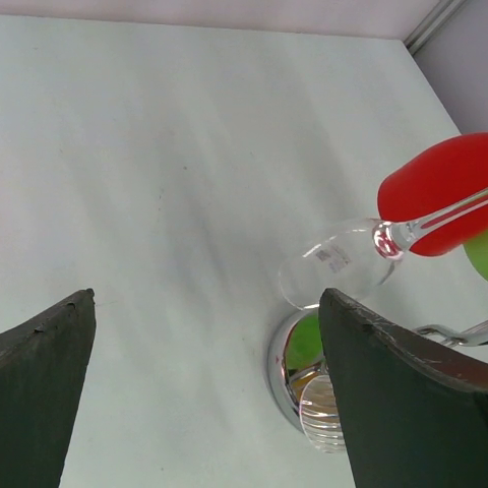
How far off is the stem at pixel <409, 231> from the hand's fingertips? -> 9.8 inches away.
